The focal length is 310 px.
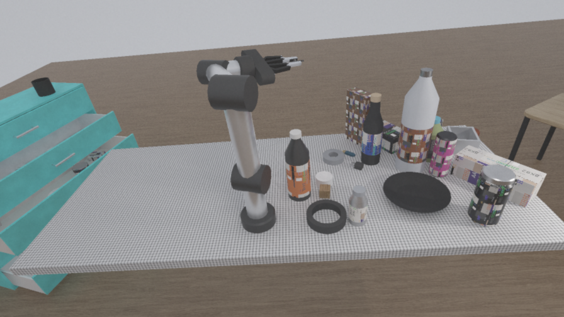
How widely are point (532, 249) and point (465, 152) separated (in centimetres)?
29.4

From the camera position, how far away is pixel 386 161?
1017 millimetres

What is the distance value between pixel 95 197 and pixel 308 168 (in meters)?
0.686

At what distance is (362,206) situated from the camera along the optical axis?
759mm

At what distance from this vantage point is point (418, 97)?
0.828 meters

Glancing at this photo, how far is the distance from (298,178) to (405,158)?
1.122 ft

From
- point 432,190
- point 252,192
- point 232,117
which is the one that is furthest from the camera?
point 432,190

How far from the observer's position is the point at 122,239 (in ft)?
2.717

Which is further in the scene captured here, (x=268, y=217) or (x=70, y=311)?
(x=70, y=311)

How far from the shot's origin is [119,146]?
1.796 m

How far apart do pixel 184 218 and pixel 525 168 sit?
92.8cm

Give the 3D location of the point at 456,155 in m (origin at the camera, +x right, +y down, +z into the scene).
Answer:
(0.503, -0.010, 0.897)

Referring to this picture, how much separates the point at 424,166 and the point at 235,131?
62.0 centimetres

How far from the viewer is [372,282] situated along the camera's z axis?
141.7cm

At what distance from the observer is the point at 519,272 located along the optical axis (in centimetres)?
139.8

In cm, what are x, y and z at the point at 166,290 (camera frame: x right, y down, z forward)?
(-54.7, 62.4, 147.4)

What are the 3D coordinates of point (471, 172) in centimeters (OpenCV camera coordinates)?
(53.6, 3.8, 88.0)

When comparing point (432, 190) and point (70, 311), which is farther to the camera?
point (70, 311)

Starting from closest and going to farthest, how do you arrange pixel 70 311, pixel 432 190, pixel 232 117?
pixel 232 117 → pixel 432 190 → pixel 70 311

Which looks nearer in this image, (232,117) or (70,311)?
(232,117)

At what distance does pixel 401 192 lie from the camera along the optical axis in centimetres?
88.3

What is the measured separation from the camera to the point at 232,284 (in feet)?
4.822

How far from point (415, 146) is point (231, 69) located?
0.579 metres
